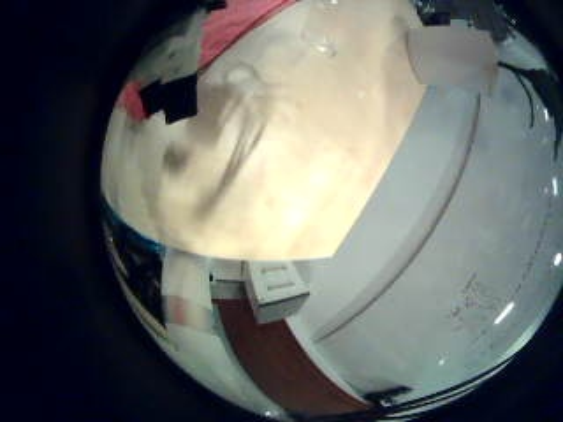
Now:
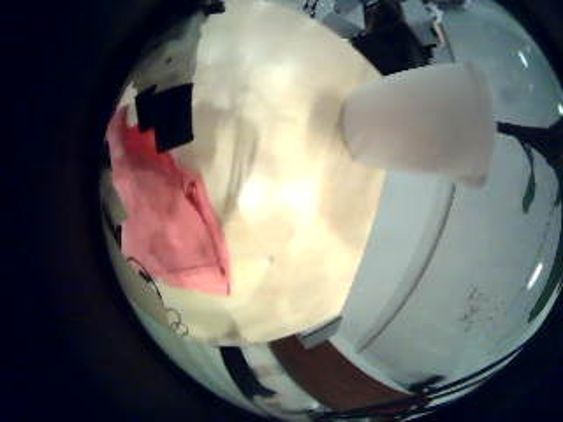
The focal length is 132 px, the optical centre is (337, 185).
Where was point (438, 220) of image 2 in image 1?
[444, 194]
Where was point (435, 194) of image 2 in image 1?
[444, 169]
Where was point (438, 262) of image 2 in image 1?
[438, 240]
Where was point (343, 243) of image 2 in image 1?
[384, 120]
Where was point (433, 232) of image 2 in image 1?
[437, 206]
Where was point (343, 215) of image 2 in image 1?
[393, 88]
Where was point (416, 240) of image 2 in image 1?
[418, 211]
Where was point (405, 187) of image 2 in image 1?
[417, 158]
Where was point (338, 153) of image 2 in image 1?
[401, 45]
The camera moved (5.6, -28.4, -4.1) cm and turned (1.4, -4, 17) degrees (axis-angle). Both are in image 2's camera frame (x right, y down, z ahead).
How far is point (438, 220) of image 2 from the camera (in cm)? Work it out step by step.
Same point in image 1: (444, 194)
Lens distortion: too large to triangulate
Depth ≈ 55.5 cm
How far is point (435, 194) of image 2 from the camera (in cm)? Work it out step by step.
Same point in image 1: (444, 169)
Lens distortion: too large to triangulate
Depth ≈ 57.8 cm
